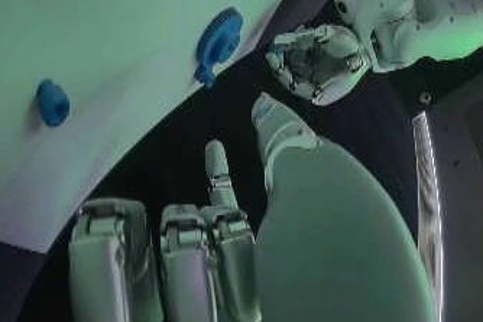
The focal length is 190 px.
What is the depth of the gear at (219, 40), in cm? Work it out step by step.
Physical span ≈ 7.8 cm
Edges: (194, 77), (238, 14)
Span in pixels = √((238 - 194)² + (77 - 14)²) = 77 px
Distance from the camera = focal length · physical span / span in pixels = 190 · 7.8 / 77 = 19.2 cm
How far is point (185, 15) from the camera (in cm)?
12.2
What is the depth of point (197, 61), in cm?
19.6
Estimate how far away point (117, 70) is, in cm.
9.8
